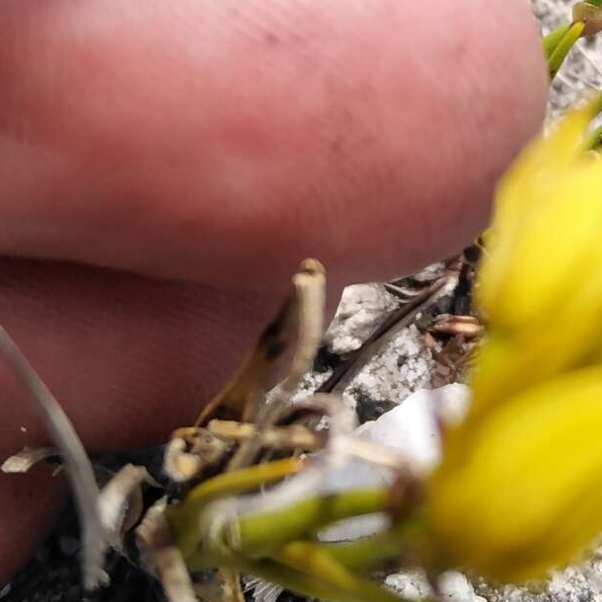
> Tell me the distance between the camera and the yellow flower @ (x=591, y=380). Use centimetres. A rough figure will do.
7 centimetres
